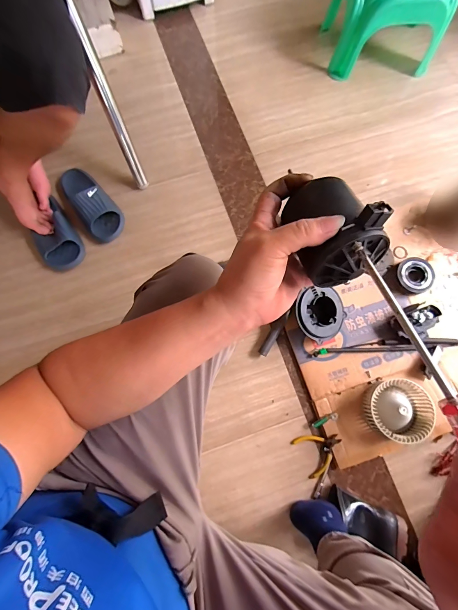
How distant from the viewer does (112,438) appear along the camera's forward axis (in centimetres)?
35.9

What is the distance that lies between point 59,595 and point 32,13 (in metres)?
0.815

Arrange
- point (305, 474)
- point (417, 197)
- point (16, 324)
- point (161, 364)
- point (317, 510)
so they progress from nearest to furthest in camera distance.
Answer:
point (161, 364) < point (317, 510) < point (305, 474) < point (16, 324) < point (417, 197)

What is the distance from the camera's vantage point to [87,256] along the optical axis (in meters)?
0.871

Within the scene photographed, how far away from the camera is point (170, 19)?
123.2 centimetres

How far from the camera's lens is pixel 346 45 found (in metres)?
1.000

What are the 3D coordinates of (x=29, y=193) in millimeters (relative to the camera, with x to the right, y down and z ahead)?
(-574, -320, 838)

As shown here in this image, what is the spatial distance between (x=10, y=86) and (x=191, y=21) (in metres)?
1.044

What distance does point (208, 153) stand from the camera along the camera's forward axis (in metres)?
1.002

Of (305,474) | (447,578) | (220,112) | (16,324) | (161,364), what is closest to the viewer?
(447,578)

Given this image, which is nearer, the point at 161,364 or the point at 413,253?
the point at 161,364

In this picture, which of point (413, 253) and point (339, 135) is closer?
point (413, 253)

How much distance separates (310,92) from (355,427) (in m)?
1.140

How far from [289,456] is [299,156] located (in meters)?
0.926

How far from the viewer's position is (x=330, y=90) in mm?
1066

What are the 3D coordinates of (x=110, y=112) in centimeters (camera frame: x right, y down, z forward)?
(-32.6, -52.8, 80.1)

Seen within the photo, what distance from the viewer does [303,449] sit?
0.750 m

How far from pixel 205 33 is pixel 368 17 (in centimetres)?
71.3

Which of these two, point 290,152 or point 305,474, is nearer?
point 305,474

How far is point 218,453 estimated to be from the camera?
74.2cm

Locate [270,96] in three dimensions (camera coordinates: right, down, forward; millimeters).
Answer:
(153, -765, 1071)

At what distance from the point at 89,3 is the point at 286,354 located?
158.1 cm

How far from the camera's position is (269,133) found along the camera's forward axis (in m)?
1.017
